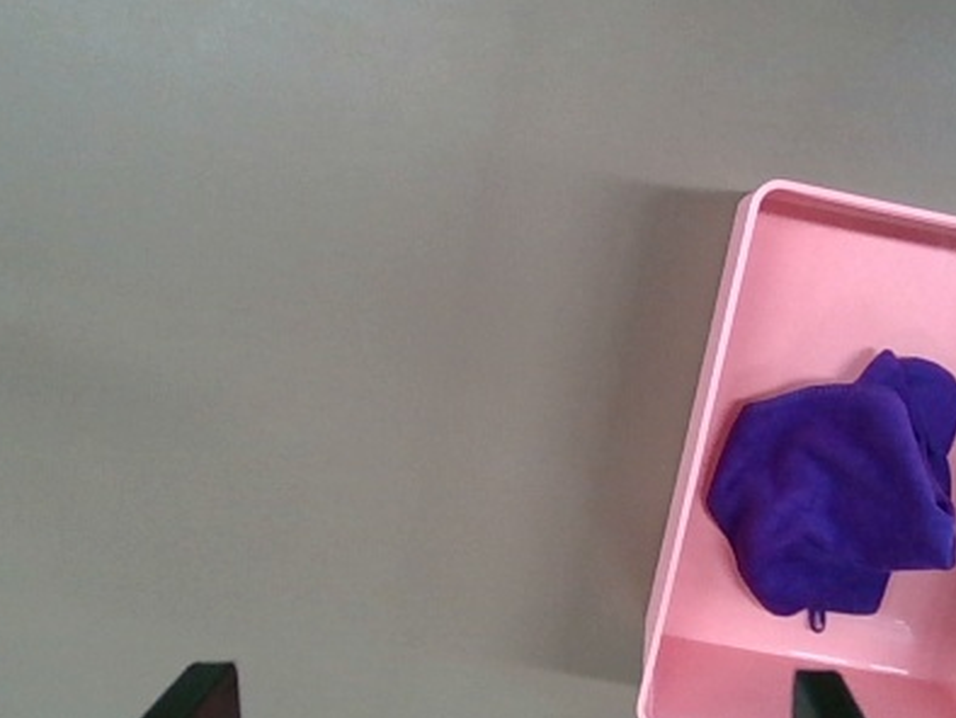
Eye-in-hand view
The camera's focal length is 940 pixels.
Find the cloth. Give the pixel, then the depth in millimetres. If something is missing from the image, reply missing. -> [835, 491], 576mm
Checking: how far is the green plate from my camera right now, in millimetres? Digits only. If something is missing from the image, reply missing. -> missing
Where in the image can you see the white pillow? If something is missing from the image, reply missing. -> missing
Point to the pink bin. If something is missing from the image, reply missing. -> [685, 491]
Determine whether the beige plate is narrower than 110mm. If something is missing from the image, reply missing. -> missing
